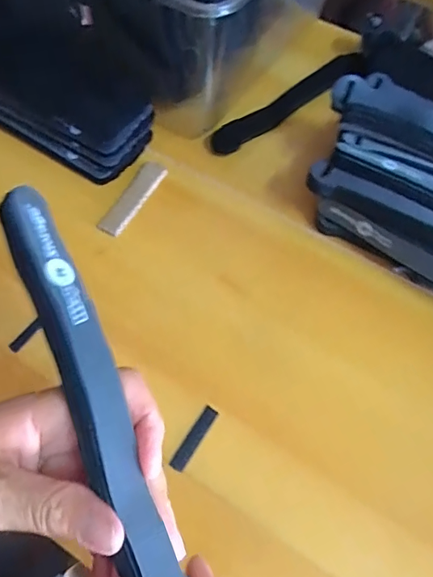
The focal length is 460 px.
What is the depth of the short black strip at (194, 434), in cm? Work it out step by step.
Opposite edges: (213, 408), (173, 469)
True span ≈ 5.0 cm
Span in pixels = √((213 − 173)² + (469 − 408)²) = 73 px
Distance from the camera = focal length × true span ÷ span in pixels = 460 × 5.0 ÷ 73 = 31.5 cm
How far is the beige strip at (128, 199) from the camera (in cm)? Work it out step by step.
Opposite edges: (159, 163), (106, 233)
True span ≈ 7.8 cm
Span in pixels = √((159 − 106)² + (233 − 163)²) = 88 px
Distance from the camera = focal length × true span ÷ span in pixels = 460 × 7.8 ÷ 88 = 40.8 cm
